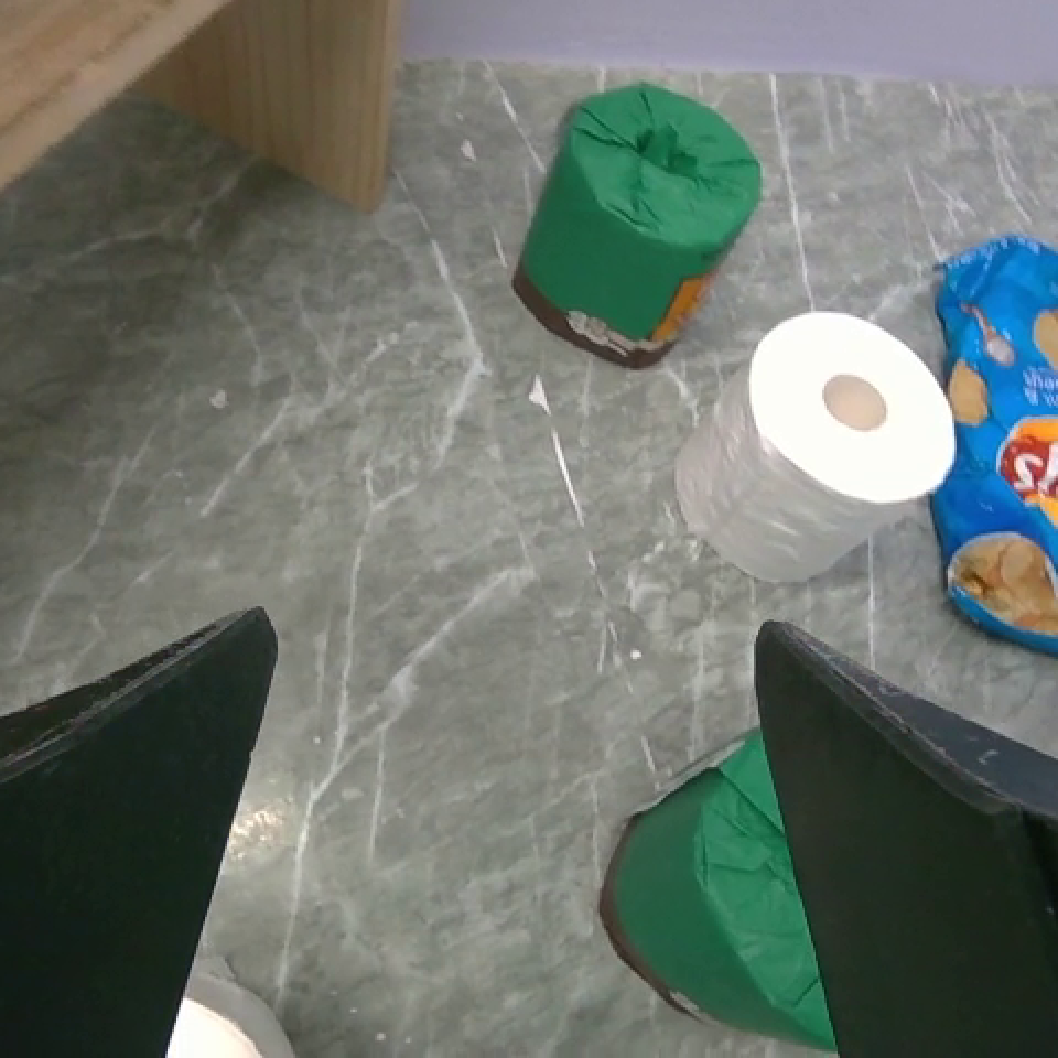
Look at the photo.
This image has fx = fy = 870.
length estimate for the green-wrapped paper towel roll seen at [651, 192]	148 millimeters
breadth of the green-wrapped paper towel roll seen at [651, 192]	104 millimeters
d(the green roll seen at [702, 902], the green-wrapped paper towel roll seen at [651, 192])	338 millimeters
the green-wrapped paper towel roll seen at [651, 192] depth	445 millimeters
